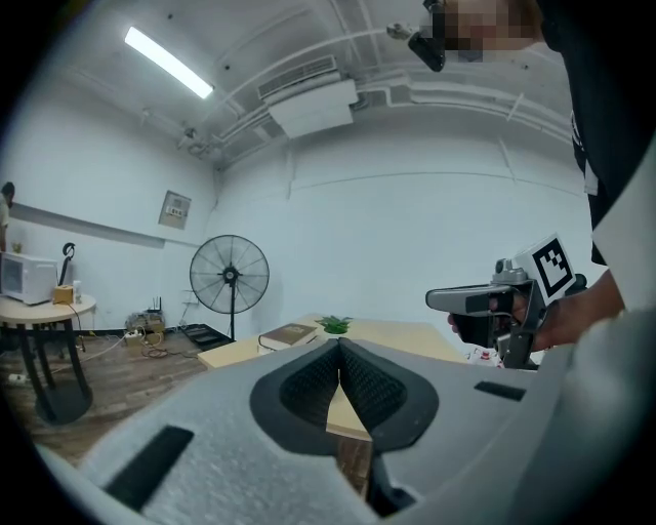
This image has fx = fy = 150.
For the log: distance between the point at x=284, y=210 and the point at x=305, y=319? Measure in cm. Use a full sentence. The vector from the point at x=284, y=210 to the point at x=305, y=319 has a length of 131.0 centimeters.
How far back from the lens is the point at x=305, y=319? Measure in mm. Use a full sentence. The z-distance from the camera to the point at x=305, y=319 is 1123 millimeters.
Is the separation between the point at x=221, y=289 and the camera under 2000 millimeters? yes
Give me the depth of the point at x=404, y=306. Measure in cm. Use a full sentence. The depth of the point at x=404, y=306 is 121.5 centimeters.
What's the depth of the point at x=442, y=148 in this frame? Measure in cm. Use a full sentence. The distance between the lens and the point at x=442, y=148 is 122.1 centimeters.
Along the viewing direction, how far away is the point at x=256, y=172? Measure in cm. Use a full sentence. Looking through the camera, the point at x=256, y=172 is about 208.5 centimeters away.
